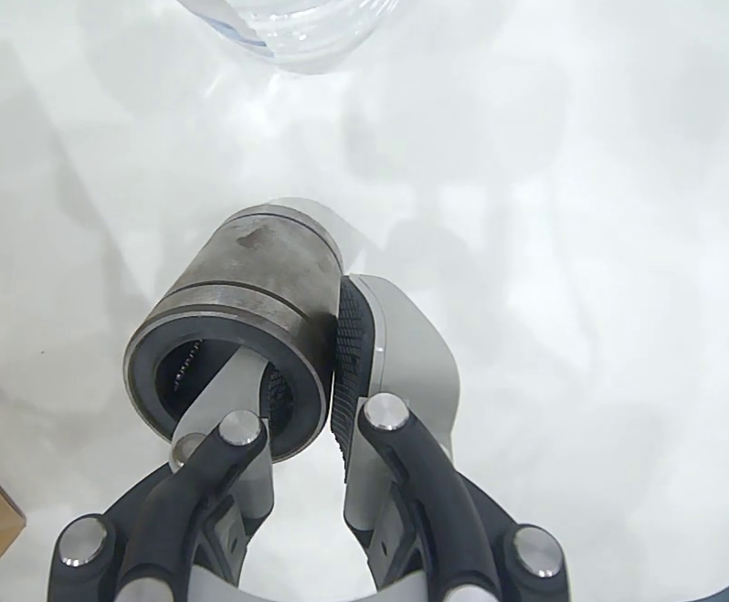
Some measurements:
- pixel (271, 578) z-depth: 26.3 centimetres
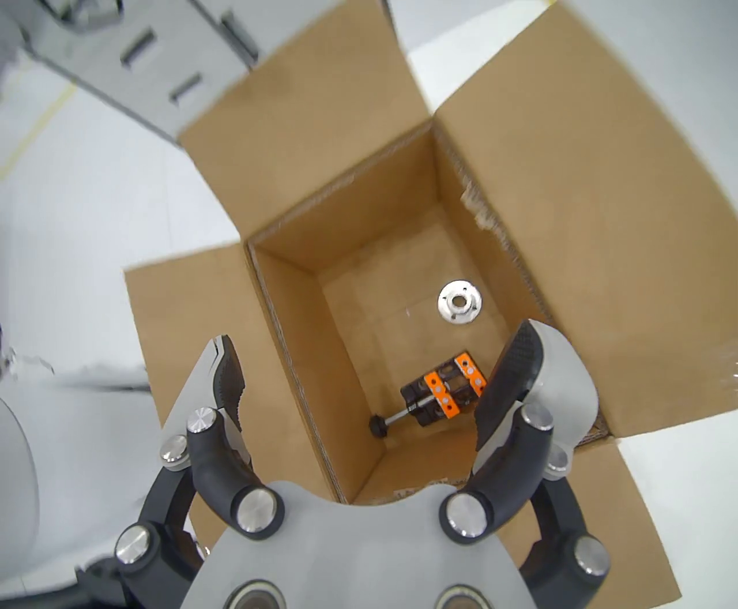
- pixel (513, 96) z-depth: 21.2 centimetres
